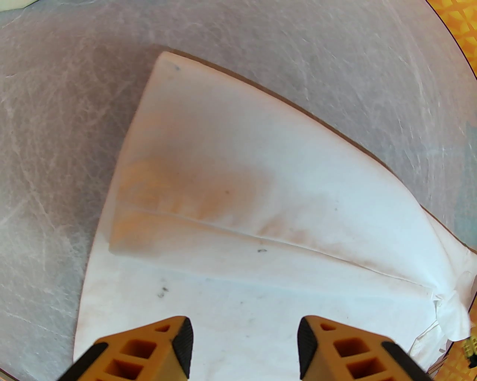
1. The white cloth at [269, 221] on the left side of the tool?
No
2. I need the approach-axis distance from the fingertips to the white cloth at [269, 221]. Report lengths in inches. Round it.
3 inches
